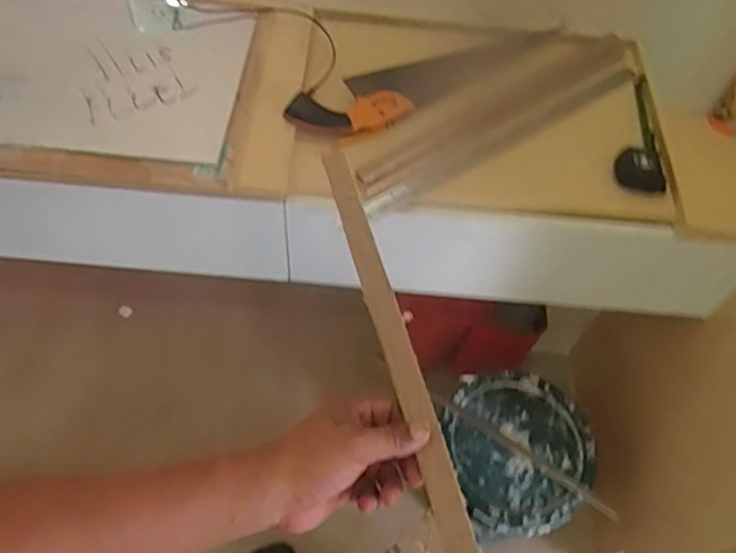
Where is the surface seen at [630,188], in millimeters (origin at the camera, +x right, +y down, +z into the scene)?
(381, -128, 903)

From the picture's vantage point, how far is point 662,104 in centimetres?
100.3

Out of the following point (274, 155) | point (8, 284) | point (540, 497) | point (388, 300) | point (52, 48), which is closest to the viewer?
point (388, 300)

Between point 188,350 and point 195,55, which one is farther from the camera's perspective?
point 188,350

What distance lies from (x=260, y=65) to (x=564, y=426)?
2.934ft

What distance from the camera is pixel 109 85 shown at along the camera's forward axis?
2.894ft

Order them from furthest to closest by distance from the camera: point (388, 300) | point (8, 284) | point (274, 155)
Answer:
point (8, 284) → point (274, 155) → point (388, 300)

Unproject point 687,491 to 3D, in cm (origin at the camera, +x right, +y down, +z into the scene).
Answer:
(56.1, 37.8, 109.0)

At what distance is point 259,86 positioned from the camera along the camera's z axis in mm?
925

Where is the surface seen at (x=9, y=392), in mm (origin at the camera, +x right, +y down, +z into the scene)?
(-939, 305, 1626)

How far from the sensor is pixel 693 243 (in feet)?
2.965

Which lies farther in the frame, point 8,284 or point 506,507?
point 8,284

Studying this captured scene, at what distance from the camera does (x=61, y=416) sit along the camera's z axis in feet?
5.501

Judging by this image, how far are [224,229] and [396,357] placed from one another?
3.554 ft

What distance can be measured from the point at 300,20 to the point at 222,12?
0.127m

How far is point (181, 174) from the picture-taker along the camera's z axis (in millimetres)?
826

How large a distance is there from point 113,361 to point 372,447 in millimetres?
1430

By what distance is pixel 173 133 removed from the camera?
87.3 centimetres

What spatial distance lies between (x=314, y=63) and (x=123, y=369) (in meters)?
1.118

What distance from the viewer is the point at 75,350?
5.476ft

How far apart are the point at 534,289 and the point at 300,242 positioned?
15.10 inches

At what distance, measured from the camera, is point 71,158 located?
0.811 m

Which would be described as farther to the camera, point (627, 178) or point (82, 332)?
point (82, 332)
